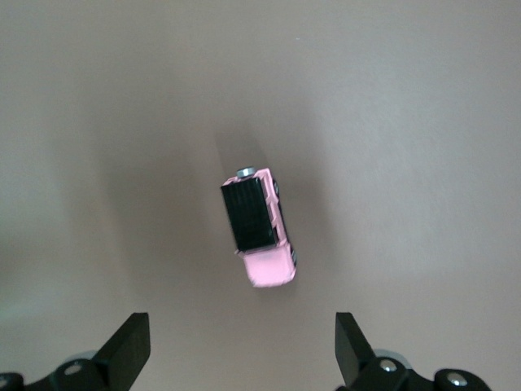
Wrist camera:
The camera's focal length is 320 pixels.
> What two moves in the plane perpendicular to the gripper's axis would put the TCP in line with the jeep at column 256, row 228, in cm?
right: 0.5, up: 2.6
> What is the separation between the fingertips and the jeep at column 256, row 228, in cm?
12.2
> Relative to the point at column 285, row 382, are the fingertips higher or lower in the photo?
higher
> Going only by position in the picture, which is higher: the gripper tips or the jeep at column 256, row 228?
the jeep at column 256, row 228
